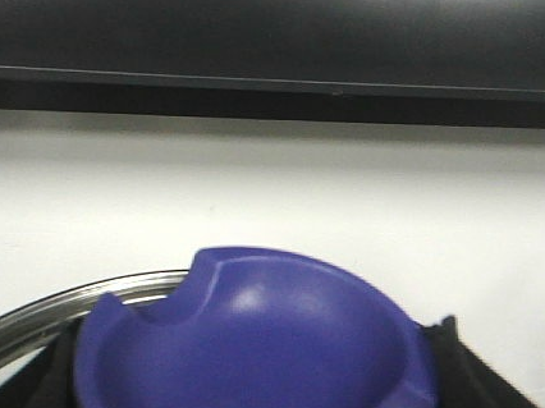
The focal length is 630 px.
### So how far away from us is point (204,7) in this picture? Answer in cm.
32.6cm

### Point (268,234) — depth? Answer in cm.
42.7cm

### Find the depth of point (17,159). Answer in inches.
15.3in

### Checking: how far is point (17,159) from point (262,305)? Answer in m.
0.310m

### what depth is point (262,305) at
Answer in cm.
12.5cm

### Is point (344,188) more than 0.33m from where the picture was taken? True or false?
true

